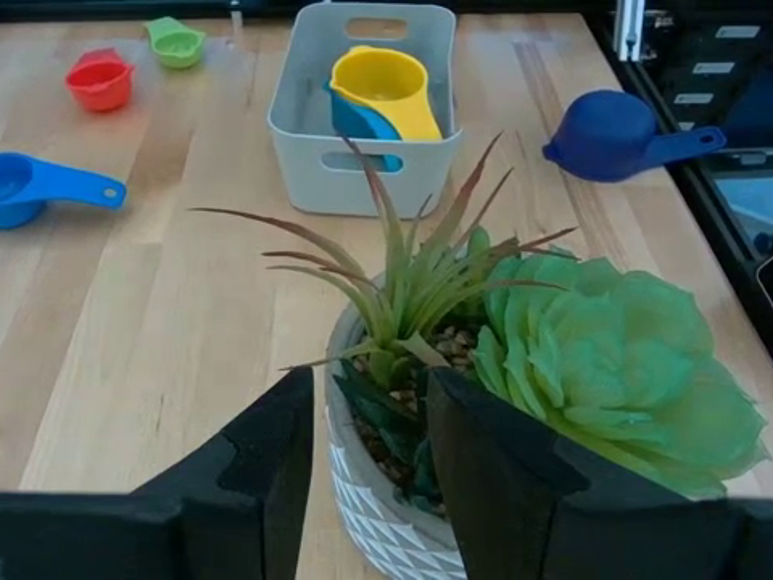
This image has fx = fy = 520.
- how should the end effector move to reach the yellow cup seen at (384, 84), relative to itself
Give it in inches. No need to be exact.
- 2 inches to the right / 3 inches up / 15 inches forward
